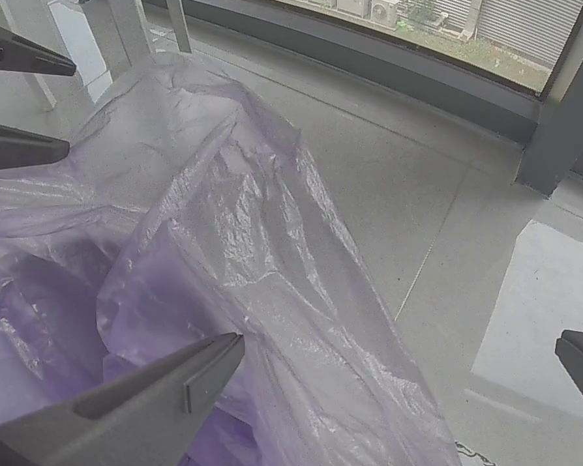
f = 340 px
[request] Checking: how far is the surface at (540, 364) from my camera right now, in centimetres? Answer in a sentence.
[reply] The surface at (540, 364) lies at roughly 31.6 centimetres from the camera.
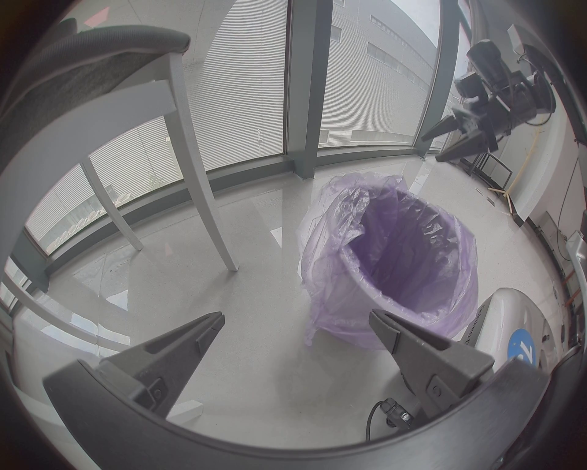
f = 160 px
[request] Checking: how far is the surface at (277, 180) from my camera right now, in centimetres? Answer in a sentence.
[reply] The surface at (277, 180) lies at roughly 65.5 centimetres from the camera.
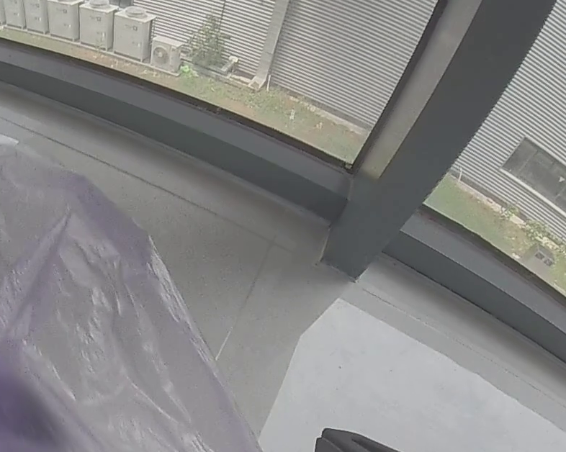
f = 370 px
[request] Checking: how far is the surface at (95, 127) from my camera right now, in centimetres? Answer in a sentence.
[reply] The surface at (95, 127) lies at roughly 60.5 centimetres from the camera.
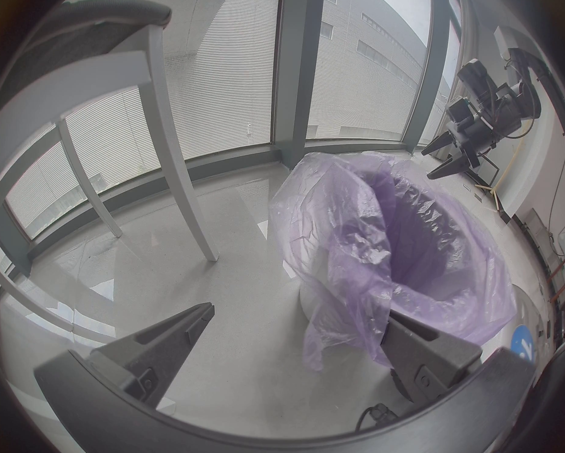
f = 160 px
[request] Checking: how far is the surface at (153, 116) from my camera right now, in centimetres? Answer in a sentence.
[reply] The surface at (153, 116) lies at roughly 12.3 centimetres from the camera.
